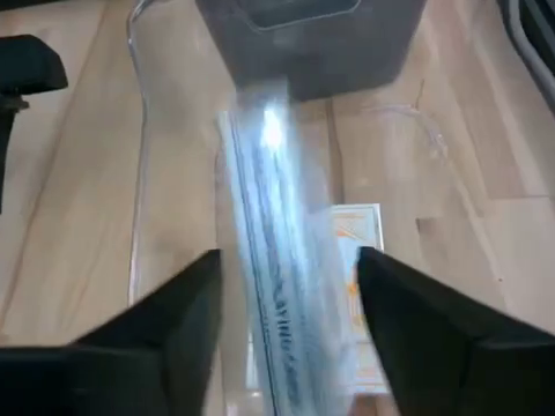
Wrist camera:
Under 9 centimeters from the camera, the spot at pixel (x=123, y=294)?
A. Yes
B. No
B
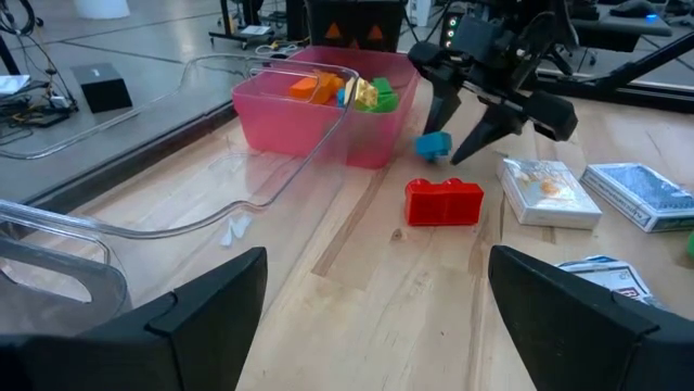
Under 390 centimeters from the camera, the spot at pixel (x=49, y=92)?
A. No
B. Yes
B
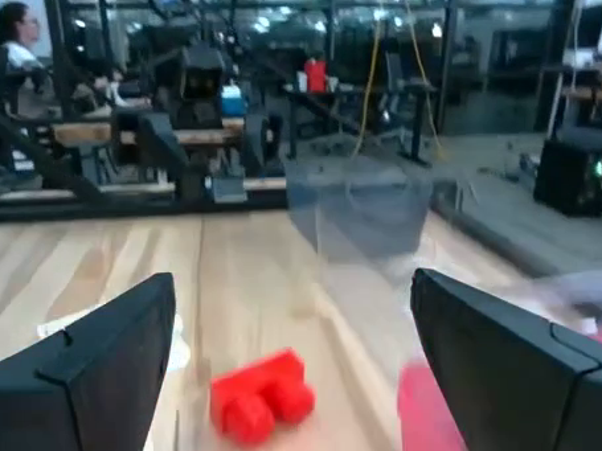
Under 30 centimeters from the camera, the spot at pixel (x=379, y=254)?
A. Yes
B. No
B
